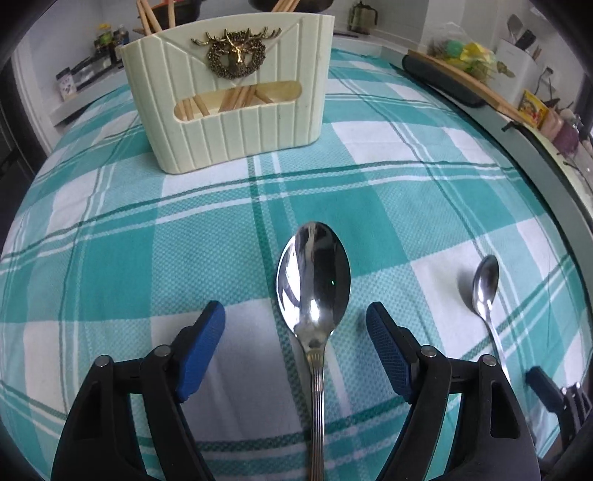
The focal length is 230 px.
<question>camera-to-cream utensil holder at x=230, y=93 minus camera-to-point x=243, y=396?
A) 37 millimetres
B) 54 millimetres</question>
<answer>A)</answer>
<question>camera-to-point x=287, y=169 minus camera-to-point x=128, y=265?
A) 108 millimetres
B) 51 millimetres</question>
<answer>B)</answer>
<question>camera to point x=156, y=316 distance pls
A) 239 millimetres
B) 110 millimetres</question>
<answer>B)</answer>
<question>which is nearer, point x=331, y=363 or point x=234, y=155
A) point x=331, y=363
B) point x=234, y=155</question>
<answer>A)</answer>
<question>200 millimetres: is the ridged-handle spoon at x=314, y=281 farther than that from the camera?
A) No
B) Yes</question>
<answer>A)</answer>
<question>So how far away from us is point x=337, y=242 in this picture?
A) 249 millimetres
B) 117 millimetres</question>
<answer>B)</answer>
